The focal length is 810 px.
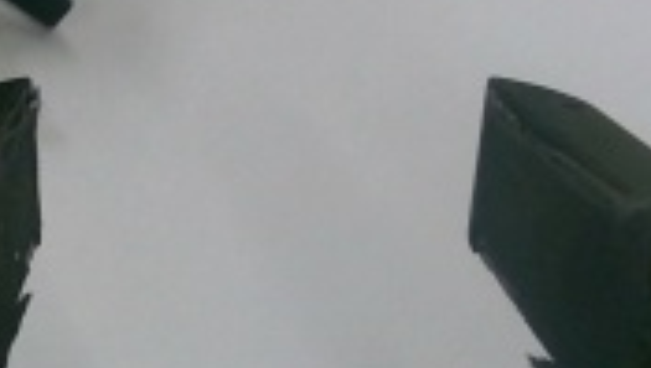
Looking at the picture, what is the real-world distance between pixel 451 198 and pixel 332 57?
0.083 meters

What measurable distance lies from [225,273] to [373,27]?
13.9 centimetres

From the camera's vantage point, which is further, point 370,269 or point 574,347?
point 370,269

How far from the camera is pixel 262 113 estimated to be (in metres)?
0.337

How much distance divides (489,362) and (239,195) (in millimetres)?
104

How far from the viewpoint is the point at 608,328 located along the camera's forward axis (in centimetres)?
8.1

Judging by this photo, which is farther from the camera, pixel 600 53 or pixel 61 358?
pixel 600 53

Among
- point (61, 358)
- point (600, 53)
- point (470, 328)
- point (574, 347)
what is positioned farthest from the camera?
point (600, 53)

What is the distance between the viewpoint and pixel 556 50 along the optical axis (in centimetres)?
36.8

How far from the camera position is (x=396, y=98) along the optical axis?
346 millimetres

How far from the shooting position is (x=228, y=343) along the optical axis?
0.280 m

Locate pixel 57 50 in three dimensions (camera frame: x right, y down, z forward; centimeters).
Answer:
(-12.1, -6.0, 34.8)

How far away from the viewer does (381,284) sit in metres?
0.298

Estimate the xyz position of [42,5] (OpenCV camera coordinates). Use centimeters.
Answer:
(-12.4, -7.8, 33.6)

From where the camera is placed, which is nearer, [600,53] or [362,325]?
[362,325]

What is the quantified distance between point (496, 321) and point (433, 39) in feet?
0.436

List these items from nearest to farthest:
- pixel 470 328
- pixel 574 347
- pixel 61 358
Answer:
pixel 574 347 → pixel 61 358 → pixel 470 328

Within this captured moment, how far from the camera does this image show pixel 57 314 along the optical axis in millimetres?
280

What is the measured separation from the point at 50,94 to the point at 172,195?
3.00 inches

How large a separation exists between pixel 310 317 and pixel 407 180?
6.9 centimetres

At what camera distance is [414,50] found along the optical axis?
362 millimetres

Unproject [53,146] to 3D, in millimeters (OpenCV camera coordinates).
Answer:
(-111, -15, 319)

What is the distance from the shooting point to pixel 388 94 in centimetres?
34.6
